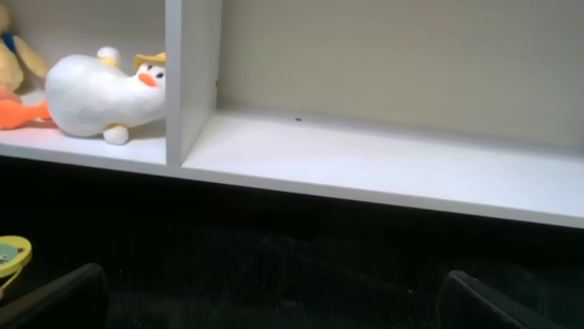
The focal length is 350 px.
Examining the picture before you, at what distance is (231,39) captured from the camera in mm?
449

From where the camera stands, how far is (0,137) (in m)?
0.30

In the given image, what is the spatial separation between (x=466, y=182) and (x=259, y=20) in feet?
1.01

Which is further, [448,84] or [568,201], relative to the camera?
[448,84]

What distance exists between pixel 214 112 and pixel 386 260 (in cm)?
27.2

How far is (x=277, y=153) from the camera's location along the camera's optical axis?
0.37 m

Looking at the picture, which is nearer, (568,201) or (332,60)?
(568,201)

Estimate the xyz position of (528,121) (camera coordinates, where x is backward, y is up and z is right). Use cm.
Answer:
(-49.4, 5.9, 32.4)

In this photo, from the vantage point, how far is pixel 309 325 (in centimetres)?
29.0

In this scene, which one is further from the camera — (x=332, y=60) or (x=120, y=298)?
(x=332, y=60)

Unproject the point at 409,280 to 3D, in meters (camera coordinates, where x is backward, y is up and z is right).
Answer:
(-0.354, -0.116, 0.117)

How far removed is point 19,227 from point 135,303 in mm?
167

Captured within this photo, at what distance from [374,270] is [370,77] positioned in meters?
0.25

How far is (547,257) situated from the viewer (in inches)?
16.50

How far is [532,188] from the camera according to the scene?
0.37m

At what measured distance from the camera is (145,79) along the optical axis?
1.047 ft

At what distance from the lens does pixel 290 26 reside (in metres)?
0.44
